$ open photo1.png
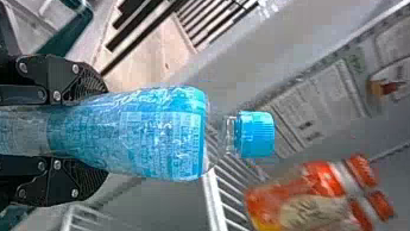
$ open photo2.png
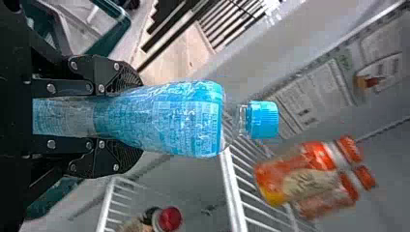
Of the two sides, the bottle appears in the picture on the right.
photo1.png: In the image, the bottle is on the right.
